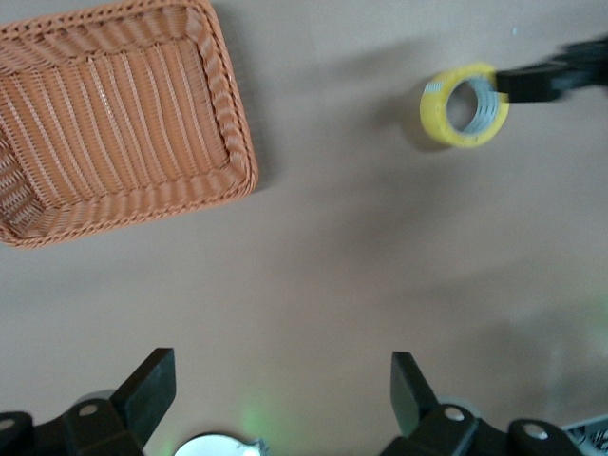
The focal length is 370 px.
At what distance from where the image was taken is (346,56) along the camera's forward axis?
1.663ft

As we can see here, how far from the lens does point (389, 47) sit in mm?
512

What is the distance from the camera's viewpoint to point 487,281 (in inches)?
25.96

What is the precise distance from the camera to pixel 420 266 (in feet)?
2.063

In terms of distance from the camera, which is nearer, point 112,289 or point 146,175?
point 146,175

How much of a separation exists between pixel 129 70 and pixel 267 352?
1.574 feet

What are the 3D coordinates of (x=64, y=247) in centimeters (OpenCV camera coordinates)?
(-35.7, 2.3, 53.7)

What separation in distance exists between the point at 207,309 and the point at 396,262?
32.2 centimetres

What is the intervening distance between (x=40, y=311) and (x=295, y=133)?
476mm

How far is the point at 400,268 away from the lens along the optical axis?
0.624 meters

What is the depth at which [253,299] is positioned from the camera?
1.986 ft

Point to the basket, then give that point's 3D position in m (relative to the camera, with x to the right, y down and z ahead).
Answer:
(232, 132), at (-0.097, -0.130, 0.479)

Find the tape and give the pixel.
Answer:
(464,105)

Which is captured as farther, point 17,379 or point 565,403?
point 565,403

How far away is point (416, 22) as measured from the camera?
1.659ft

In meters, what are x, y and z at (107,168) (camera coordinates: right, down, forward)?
(-0.276, -0.088, 0.506)

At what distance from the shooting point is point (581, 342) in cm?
74.1

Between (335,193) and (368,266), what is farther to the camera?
(368,266)

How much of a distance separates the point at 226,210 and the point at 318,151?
0.163 m
